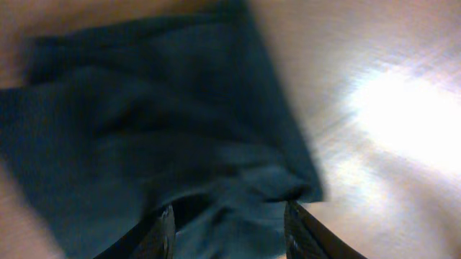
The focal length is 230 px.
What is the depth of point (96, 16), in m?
0.148
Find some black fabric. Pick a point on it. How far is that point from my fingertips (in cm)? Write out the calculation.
Where the fingertips would meet: at (228, 212), depth ≈ 9.5 cm
Black fabric: at (148, 124), depth ≈ 16.3 cm
Ahead = object depth - fingertip depth = 16.3 - 9.5 = 6.8 cm
Right of the fingertips ≈ -5.7 cm
Down from the fingertips ≈ -3.7 cm
Distance = sqrt(ahead^2 + right^2 + down^2) = sqrt(6.8^2 + (-5.7)^2 + (-3.7)^2) = 9.6 cm
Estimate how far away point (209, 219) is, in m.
0.180
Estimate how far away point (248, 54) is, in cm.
16.5
